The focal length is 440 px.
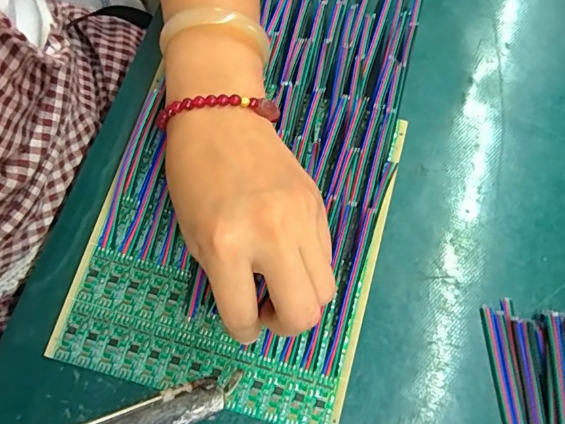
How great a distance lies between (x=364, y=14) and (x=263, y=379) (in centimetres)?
23.8

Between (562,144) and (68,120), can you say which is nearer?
(562,144)

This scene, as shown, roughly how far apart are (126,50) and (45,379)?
28.0 centimetres

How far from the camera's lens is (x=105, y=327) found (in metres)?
0.255

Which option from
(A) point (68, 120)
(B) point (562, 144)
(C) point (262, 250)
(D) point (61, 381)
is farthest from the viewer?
(A) point (68, 120)

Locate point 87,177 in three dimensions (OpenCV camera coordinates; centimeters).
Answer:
(-12.2, -2.1, 27.8)

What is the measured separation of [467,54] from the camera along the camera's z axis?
29.8cm

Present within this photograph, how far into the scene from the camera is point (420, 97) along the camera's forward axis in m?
0.293

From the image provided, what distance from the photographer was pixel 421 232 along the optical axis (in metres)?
0.273

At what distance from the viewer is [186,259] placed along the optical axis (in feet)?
0.866

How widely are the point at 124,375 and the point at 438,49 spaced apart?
0.283 metres

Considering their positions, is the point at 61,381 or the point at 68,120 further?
the point at 68,120

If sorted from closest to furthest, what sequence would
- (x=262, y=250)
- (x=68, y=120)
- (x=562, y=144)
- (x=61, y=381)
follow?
(x=262, y=250) → (x=61, y=381) → (x=562, y=144) → (x=68, y=120)

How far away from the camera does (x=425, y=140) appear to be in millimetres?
286

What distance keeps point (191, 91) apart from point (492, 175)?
19.4cm

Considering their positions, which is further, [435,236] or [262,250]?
[435,236]

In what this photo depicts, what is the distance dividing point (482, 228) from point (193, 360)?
18.9 cm

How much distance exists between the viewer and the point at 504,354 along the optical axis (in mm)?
260

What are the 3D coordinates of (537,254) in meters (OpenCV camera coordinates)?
(0.156, 0.026, 0.272)

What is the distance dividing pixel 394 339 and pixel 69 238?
0.202 metres

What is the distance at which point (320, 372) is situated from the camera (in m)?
0.254

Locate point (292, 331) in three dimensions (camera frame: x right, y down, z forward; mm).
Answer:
(5, 54, 207)

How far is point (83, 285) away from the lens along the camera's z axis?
0.847 ft
